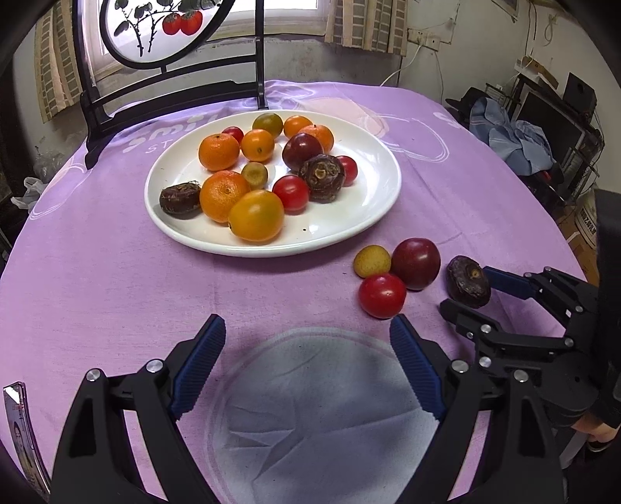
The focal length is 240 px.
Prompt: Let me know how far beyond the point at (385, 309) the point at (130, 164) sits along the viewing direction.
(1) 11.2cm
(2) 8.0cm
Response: 1

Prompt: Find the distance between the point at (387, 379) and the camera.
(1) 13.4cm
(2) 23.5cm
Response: 1

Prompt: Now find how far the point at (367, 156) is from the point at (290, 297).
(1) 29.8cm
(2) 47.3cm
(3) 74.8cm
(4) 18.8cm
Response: 4

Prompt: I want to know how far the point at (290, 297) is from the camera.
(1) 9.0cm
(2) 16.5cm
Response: 2

